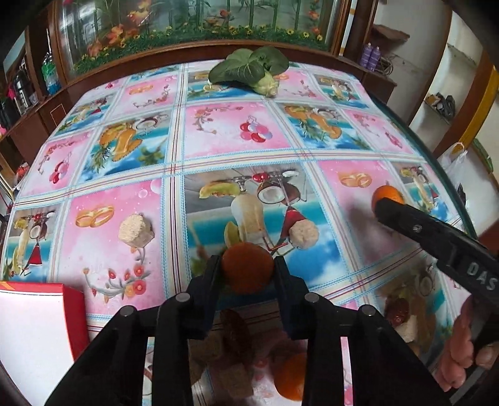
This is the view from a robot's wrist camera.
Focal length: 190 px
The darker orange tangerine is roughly 3.1 centimeters across.
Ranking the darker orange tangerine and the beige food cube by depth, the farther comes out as the beige food cube.
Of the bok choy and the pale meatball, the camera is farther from the bok choy.
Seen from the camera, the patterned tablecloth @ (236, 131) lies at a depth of 22.4 centimeters.
